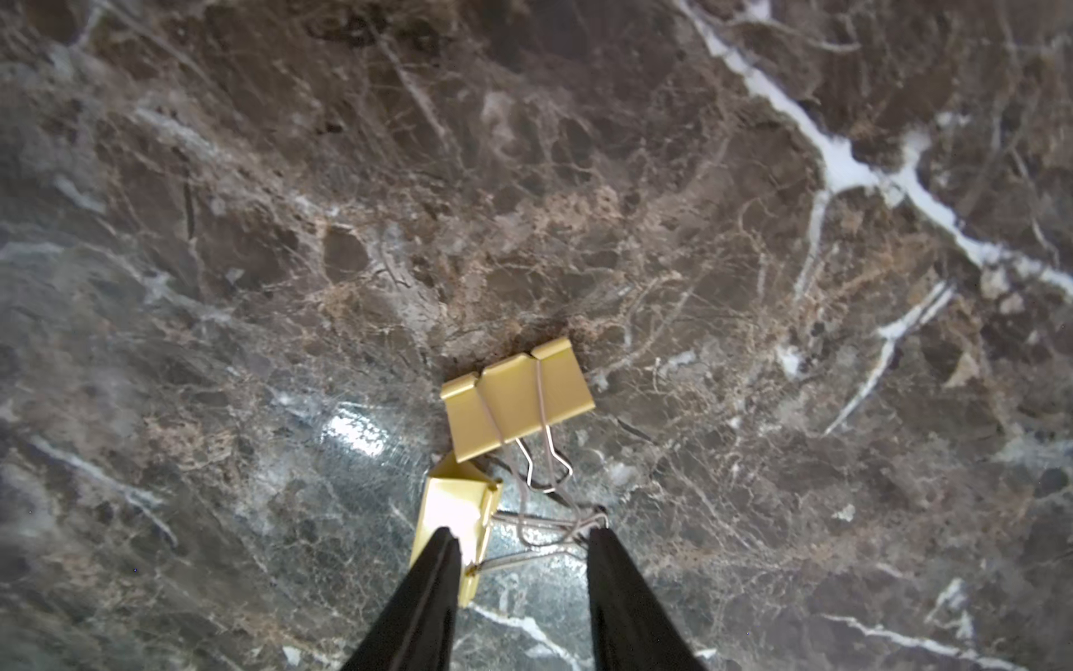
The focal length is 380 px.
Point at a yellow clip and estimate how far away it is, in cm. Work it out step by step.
Position in the image: (493, 401)
Edges: (449, 424), (580, 371)
Size in the image = sqrt((580 - 449)^2 + (424 - 371)^2) = 141 px
Real size ≈ 4.9 cm
Distance = focal length * real size / size in the image = 380 * 4.9 / 141 = 13.2 cm
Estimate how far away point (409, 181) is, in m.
0.123
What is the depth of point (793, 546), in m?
0.177
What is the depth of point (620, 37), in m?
0.117
